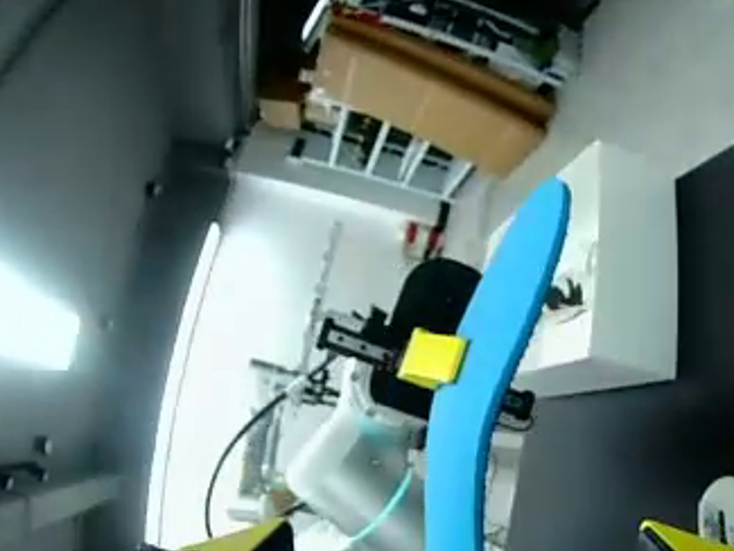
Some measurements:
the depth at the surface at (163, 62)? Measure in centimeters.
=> 392.5 cm
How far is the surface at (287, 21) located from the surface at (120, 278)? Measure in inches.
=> 118.9 in
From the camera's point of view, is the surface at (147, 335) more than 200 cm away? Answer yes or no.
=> yes
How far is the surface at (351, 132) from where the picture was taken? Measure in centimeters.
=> 485.7 cm
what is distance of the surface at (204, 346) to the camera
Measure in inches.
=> 181.5 in
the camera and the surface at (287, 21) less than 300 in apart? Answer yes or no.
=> yes
